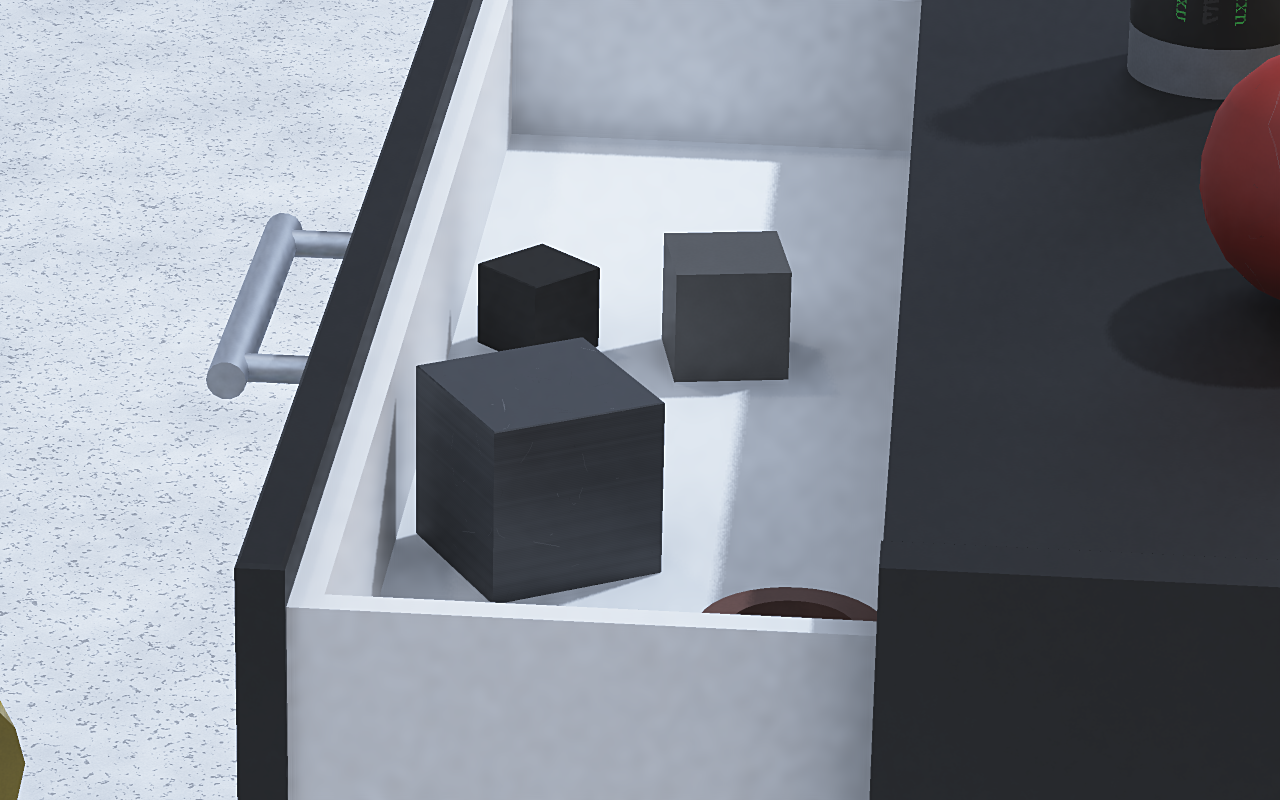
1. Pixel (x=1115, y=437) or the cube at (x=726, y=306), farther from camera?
The cube at (x=726, y=306)
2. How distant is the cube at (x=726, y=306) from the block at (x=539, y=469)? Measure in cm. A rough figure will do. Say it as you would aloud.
Sixteen centimetres
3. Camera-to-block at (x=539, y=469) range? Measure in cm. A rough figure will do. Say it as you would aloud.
One hundred thirty centimetres
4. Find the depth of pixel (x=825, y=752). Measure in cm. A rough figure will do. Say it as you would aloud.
One hundred nineteen centimetres
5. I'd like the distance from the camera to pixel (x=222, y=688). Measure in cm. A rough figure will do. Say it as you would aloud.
Two hundred four centimetres
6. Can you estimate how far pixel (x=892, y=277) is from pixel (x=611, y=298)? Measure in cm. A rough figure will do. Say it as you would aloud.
Nine centimetres
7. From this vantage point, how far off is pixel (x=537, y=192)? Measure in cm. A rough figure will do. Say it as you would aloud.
One hundred fifty-nine centimetres
